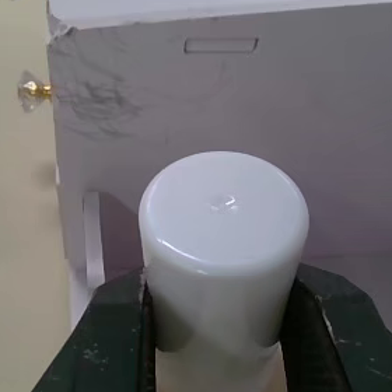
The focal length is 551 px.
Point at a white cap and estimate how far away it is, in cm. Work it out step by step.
Pixel: (221, 244)
Edges: (147, 284), (291, 284)
Size in the image = 291 - 147 = 144 px
True size: about 2.2 cm
Distance from the camera = focal length * true size / size in the image = 551 * 2.2 / 144 = 8.4 cm
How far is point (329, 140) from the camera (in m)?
0.172
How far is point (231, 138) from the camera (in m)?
0.167
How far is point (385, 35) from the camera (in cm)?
14.5
